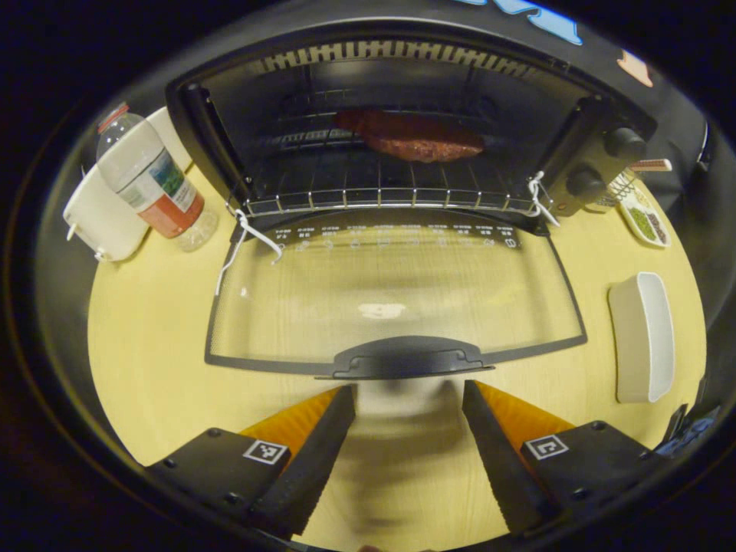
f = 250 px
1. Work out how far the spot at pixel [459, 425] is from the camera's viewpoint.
~138 millimeters
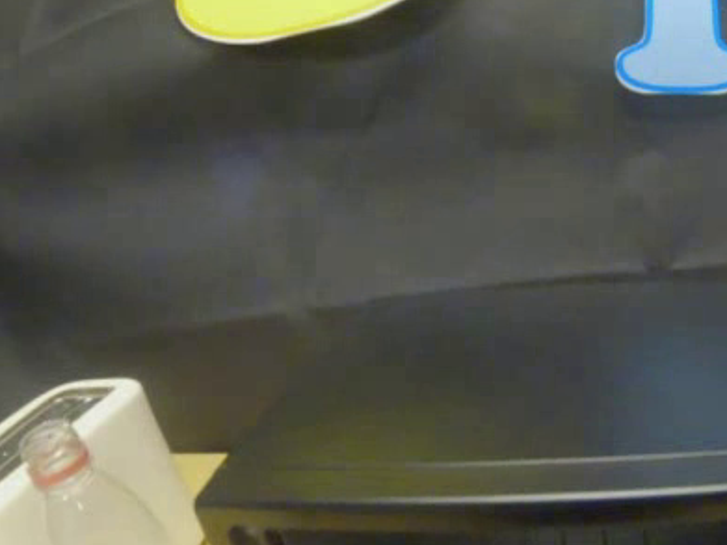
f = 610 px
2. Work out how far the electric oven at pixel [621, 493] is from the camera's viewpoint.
~151 millimeters
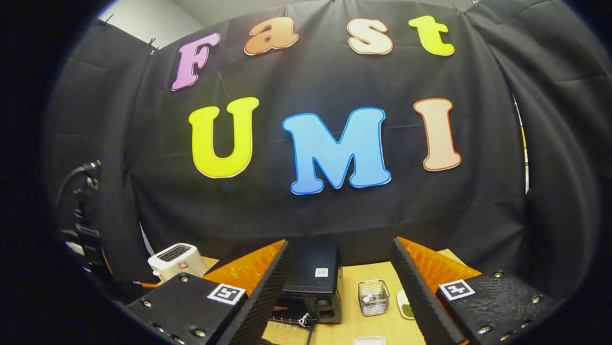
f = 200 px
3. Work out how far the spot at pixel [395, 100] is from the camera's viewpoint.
~600 millimeters
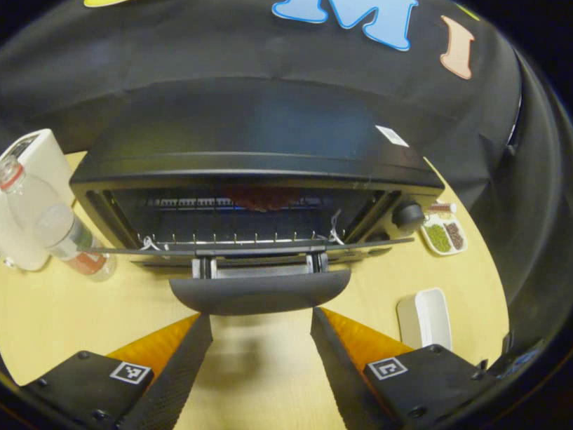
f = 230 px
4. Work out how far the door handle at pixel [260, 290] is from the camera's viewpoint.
~115 millimeters
